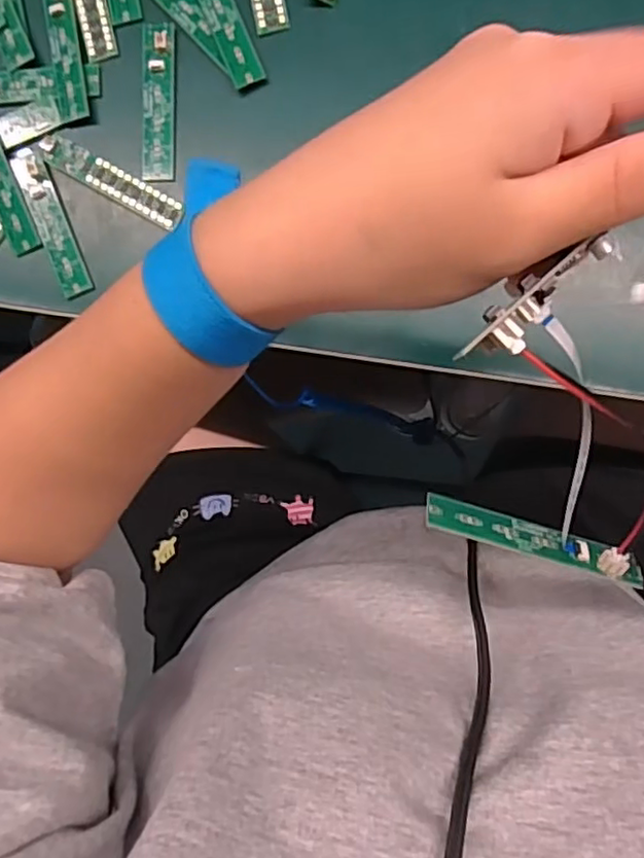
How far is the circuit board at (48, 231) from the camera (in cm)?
35.9
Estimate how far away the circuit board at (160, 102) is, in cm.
35.0
